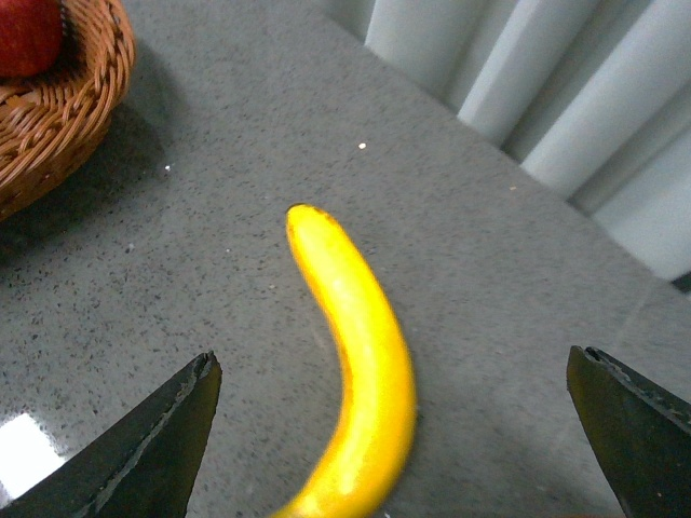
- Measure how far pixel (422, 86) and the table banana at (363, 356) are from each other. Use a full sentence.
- The distance from pixel (422, 86) to the table banana at (363, 356) is 31.0 cm.
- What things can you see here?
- a banana, a wicker basket, a red fruit, a grey speckled surface, a pale ridged panel and two dark gripper fingers
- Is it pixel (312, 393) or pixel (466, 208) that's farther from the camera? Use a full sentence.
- Between pixel (312, 393) and pixel (466, 208), the object deeper in the scene is pixel (466, 208).
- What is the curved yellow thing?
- a banana
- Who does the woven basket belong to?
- I can't tell from the photo who owns the basket.
